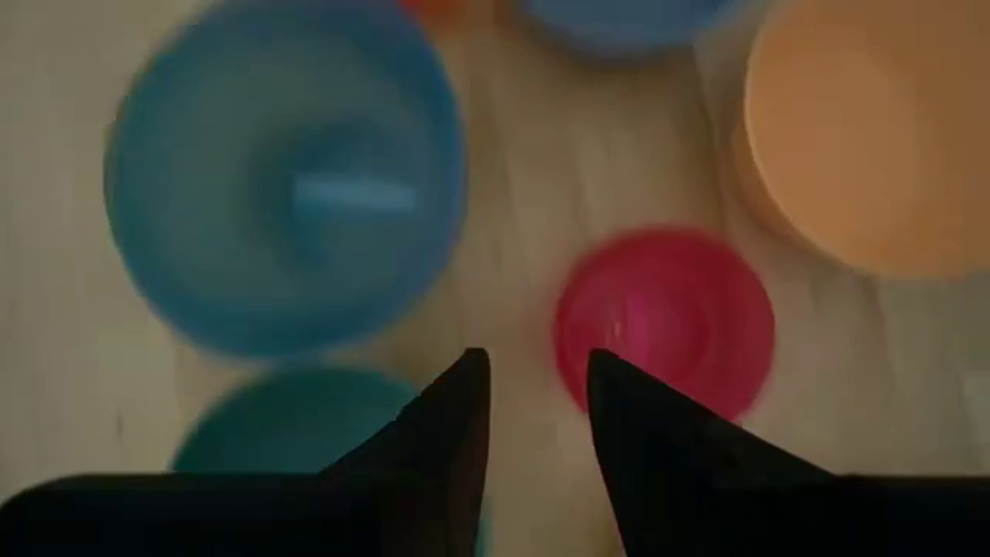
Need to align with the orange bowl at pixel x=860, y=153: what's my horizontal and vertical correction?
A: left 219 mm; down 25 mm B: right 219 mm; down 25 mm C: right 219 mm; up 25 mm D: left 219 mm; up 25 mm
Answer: C
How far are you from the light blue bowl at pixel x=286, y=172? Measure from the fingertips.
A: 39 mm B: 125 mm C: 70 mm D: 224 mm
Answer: D
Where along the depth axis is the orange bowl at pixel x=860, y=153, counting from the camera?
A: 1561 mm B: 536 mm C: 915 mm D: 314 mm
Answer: D
